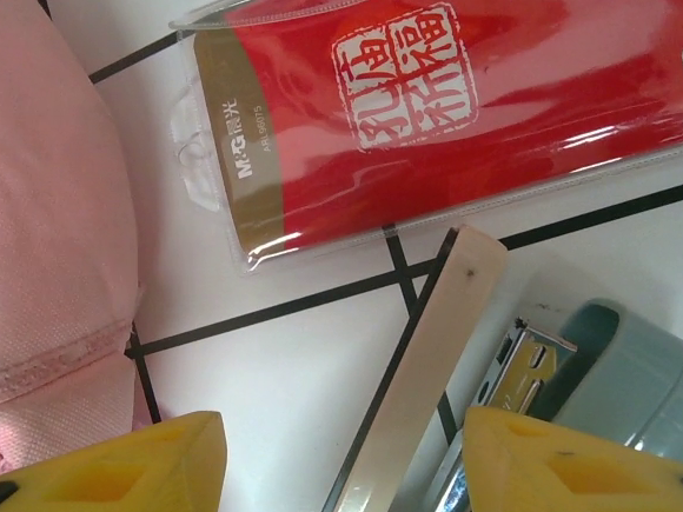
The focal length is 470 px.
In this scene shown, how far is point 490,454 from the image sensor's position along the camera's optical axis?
77mm

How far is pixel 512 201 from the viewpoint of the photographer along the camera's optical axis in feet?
0.43

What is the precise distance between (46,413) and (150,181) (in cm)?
8.4

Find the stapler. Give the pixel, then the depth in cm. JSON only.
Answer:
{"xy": [616, 363], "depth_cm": 11.0}

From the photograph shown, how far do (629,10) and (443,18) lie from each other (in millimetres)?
46

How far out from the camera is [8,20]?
0.13 metres

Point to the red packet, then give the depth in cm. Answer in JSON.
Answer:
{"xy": [426, 104], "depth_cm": 13.1}

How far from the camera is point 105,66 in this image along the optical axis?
166mm

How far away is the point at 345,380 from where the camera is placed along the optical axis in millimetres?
146

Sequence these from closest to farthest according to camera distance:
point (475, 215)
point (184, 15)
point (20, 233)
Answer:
1. point (20, 233)
2. point (475, 215)
3. point (184, 15)

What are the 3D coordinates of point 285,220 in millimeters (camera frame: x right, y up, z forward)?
(-17, 11, 143)

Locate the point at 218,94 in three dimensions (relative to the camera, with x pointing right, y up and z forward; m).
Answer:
(-0.040, 0.052, 0.149)

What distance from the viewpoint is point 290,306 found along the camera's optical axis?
150 mm

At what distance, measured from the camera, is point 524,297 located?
0.13 meters

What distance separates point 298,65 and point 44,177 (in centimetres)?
7.8

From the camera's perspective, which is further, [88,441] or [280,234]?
[280,234]

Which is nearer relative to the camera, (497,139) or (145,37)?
(497,139)

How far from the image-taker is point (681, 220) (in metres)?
0.12

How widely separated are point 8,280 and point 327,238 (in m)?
0.08
